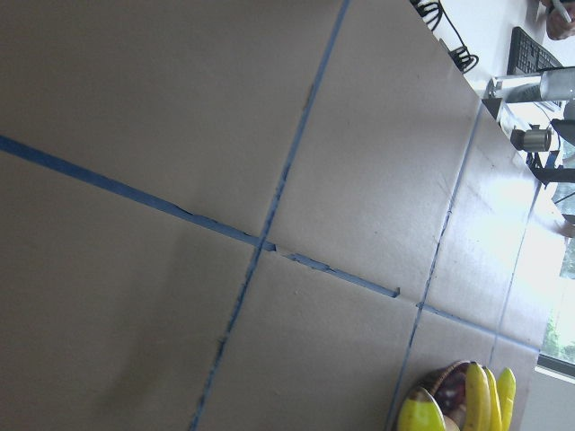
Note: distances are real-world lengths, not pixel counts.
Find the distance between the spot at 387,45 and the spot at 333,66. 4.6 inches.
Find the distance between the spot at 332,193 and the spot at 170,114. 9.3 inches.
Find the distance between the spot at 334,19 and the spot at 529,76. 27.1 inches.
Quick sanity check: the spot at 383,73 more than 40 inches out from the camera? No.
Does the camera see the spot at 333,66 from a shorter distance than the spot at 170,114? No.
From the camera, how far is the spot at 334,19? 19.6 inches.
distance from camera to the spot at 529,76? 37.8 inches.
